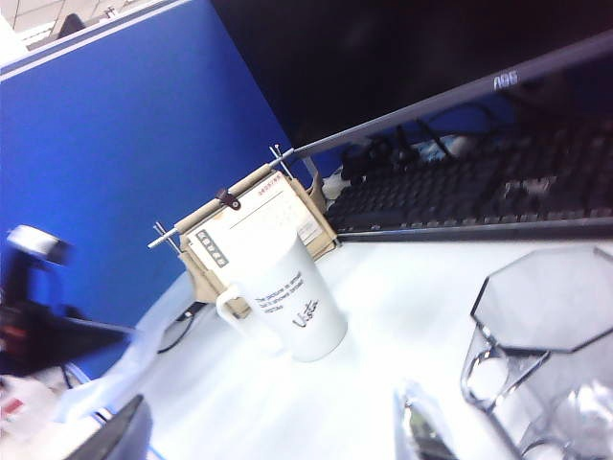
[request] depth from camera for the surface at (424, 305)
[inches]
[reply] 17.1 inches
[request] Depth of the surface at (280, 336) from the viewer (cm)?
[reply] 44.6 centimeters
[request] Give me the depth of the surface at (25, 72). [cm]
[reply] 62.7 centimeters
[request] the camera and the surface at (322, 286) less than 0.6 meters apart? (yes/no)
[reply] yes
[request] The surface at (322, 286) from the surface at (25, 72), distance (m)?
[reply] 0.542 meters
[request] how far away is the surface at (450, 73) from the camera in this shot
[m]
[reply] 0.473 meters
